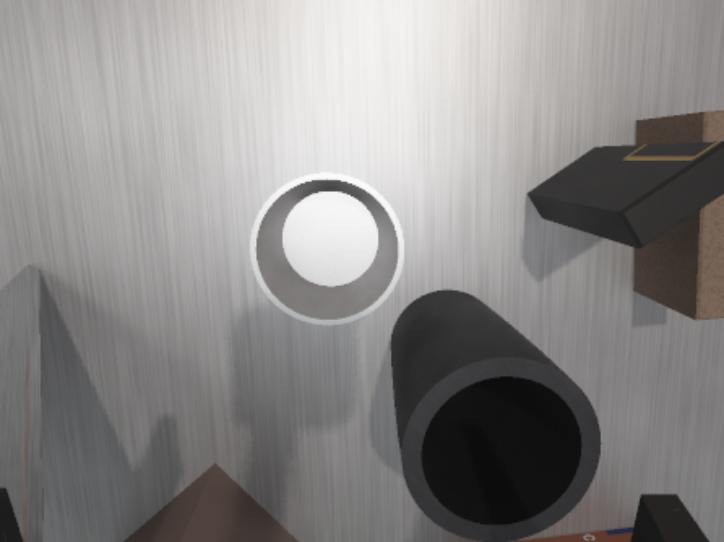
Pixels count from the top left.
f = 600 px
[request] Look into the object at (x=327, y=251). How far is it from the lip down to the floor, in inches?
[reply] 1
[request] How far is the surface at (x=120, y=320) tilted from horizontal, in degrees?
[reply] 0
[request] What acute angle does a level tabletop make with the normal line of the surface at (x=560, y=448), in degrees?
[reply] 1
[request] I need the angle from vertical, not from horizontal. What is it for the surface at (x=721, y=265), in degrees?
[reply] 90
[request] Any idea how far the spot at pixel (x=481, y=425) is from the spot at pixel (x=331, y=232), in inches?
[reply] 3
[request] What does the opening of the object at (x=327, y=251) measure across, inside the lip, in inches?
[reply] 2
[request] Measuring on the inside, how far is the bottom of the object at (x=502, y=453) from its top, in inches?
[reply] 3
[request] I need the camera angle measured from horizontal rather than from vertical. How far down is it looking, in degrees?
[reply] 79
